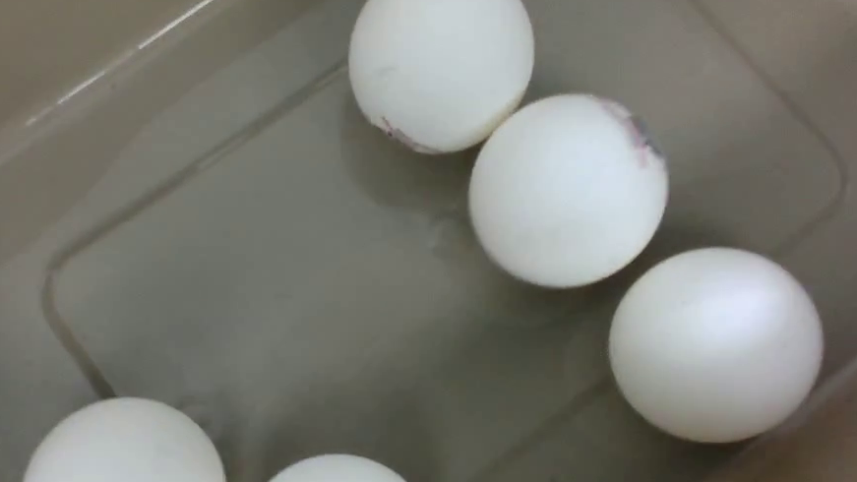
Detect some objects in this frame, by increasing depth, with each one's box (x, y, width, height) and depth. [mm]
white ball: [609, 248, 215, 195], 169 mm
white ball: [469, 94, 200, 194], 170 mm

